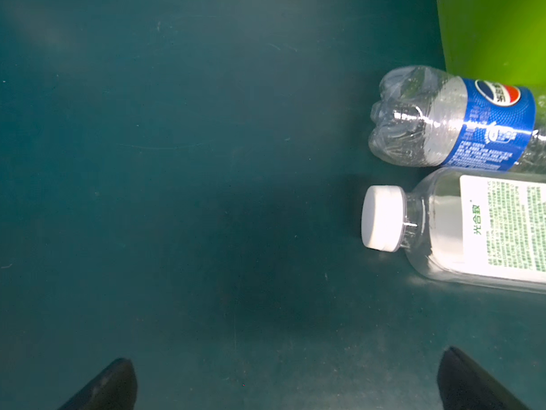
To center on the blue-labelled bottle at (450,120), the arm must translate right.
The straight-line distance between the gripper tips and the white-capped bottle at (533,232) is 17.1 cm.
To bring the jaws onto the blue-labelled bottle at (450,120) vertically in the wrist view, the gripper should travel 4.2 cm up.
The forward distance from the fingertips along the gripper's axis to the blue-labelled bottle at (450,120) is 11.7 cm.
